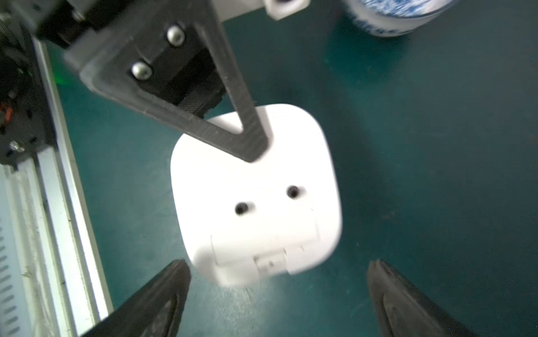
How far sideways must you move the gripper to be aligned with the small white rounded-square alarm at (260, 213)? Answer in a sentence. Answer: The horizontal offset in the image from the tool tip to the small white rounded-square alarm at (260, 213) is 11 millimeters to the left.
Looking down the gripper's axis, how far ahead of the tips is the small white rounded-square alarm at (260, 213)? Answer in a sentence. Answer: The forward offset of the small white rounded-square alarm at (260, 213) from the gripper's fingertips along the approach axis is 20 millimeters.
